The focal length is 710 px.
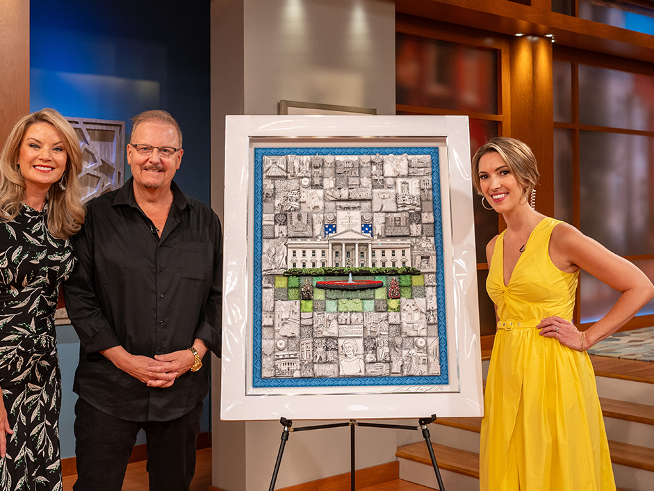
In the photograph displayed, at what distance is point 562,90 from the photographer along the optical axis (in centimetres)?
562

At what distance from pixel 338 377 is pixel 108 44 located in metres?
2.97

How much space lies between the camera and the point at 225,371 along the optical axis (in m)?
2.08

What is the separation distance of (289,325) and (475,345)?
1.84ft

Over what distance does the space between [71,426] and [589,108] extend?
4549mm

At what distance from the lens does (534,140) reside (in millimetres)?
5101

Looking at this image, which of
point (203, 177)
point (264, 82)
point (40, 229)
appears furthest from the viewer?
point (203, 177)

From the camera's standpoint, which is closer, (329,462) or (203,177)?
(329,462)

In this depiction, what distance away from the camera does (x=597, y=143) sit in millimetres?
5902

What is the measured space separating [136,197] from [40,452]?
2.72ft

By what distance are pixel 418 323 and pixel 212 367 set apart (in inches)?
88.8

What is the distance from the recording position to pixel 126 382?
2.19 meters

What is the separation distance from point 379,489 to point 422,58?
2.67 metres

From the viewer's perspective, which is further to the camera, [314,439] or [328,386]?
[314,439]

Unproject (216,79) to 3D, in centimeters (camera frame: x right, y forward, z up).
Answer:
(-57, 367, 86)

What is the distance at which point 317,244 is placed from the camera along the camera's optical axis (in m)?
2.19

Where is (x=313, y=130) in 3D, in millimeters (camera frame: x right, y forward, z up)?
(-42, 2245, 361)

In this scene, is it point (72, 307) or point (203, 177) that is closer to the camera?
point (72, 307)

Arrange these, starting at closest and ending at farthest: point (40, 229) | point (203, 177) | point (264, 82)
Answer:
point (40, 229), point (264, 82), point (203, 177)

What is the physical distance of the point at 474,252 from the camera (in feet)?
7.38

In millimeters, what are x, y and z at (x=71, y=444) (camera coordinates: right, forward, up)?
(-1478, 4068, -1150)

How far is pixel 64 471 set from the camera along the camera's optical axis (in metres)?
4.05

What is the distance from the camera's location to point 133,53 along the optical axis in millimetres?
4349
